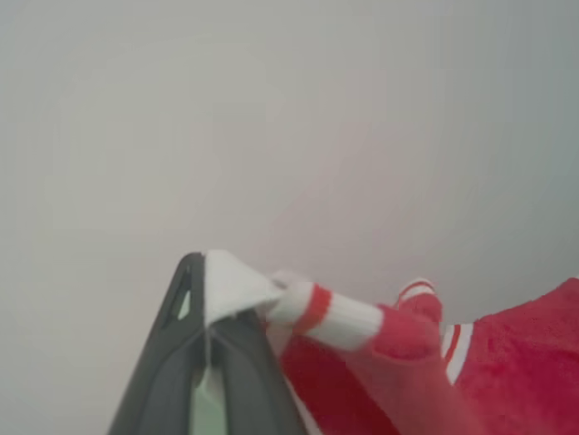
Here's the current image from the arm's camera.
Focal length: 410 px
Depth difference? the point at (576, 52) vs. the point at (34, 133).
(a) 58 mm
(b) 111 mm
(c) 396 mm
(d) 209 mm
b
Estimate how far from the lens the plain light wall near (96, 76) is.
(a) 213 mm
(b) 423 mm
a
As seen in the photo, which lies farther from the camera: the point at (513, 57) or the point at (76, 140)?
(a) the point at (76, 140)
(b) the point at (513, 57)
b
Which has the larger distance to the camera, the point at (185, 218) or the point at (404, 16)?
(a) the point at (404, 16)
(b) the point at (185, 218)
a
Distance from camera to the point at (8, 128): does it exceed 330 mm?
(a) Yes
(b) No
b
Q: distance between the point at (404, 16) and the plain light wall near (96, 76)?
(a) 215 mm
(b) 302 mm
a
